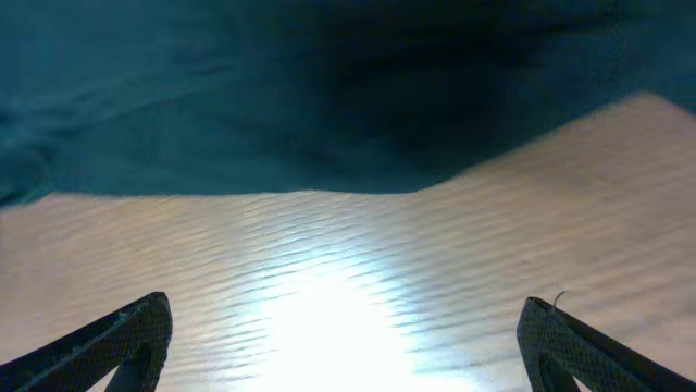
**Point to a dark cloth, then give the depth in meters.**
x=272, y=88, 0.186 m

